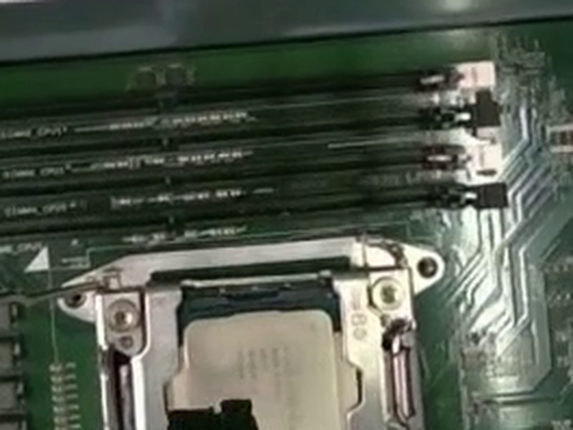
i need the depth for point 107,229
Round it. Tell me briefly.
23 cm, roughly.
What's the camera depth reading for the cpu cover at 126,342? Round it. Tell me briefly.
About 23 cm from the camera.
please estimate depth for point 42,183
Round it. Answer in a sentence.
The depth is 22 cm.
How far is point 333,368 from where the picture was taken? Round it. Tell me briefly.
Somewhere near 23 cm.
